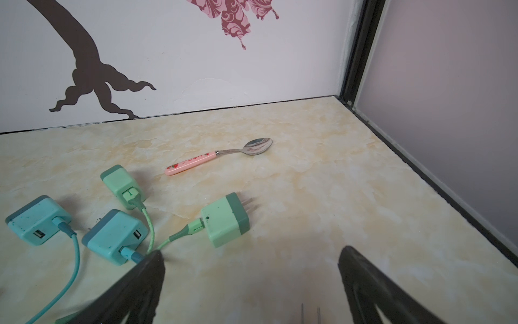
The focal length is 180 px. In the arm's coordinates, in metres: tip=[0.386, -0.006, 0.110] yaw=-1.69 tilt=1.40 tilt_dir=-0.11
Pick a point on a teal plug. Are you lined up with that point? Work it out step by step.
Teal plug: pixel (119, 231)
Where the gripper would land, going straight down: (261, 320)
Offset right in the image ≈ -0.148 m
Offset up in the image ≈ 0.063 m
Image right, in the arm's axes = (cos(yaw), sin(yaw)) = (cos(-1.69), sin(-1.69)) = (-0.119, -0.993)
Image up, in the arm's axes = (-sin(yaw), cos(yaw)) = (0.993, -0.119)
Move = offset right · image right + offset up · image up = -0.148 · (-0.119, -0.993) + 0.063 · (0.993, -0.119) = (0.080, 0.139) m
New position = tip + move = (0.386, -0.006) + (0.080, 0.139) = (0.466, 0.133) m
Distance to move = √(0.080² + 0.139²) = 0.160 m
Lined up (within 0.02 m)? 0.160 ≥ 0.02, so no
